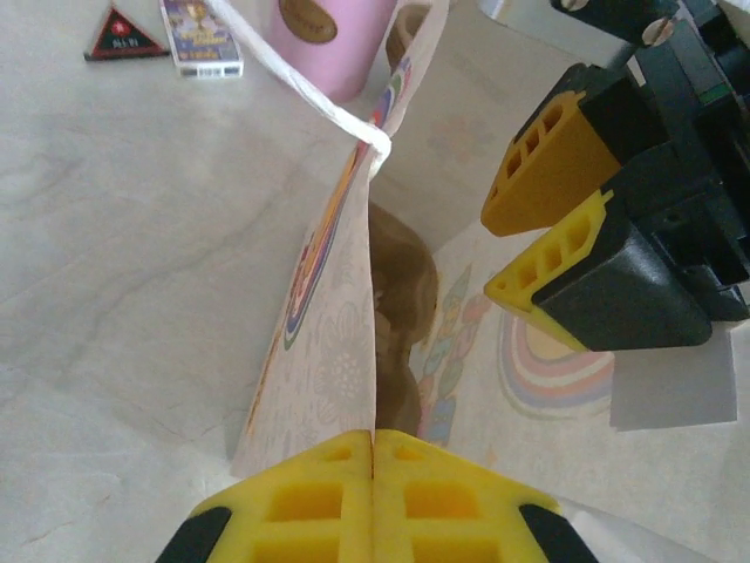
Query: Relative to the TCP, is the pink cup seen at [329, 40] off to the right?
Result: no
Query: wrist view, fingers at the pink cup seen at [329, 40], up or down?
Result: up
